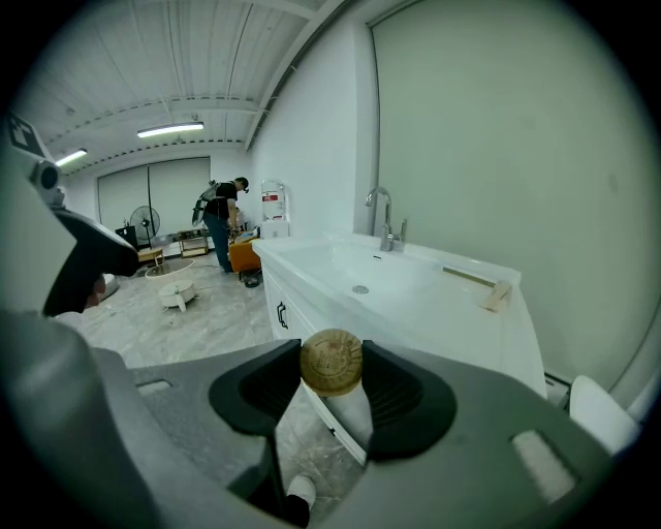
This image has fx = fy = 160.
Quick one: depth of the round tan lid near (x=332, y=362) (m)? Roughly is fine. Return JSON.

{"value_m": 0.09}

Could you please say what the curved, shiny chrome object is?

It is a faucet.

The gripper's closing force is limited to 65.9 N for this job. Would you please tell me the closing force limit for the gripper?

65.9 N

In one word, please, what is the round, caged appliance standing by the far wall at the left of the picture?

Fan

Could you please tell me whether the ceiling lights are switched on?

Yes, they are on.

